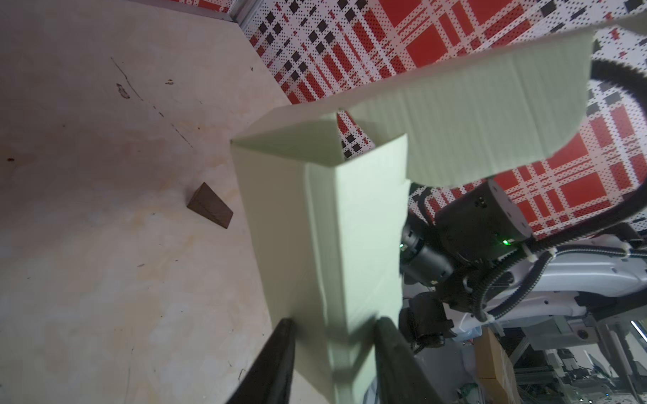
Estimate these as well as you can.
Out of the spot at pixel (99, 69) and the spot at pixel (325, 338), the one further from the camera is the spot at pixel (99, 69).
Between the spot at pixel (160, 309) and the spot at pixel (331, 244), the nearer to the camera turns out to be the spot at pixel (331, 244).
From where the picture was taken, the spot at pixel (306, 78) is about 0.672m away.
In camera coordinates, the spot at pixel (219, 367) has a depth of 0.284m.
The spot at pixel (168, 182) sits 0.326m from the camera.
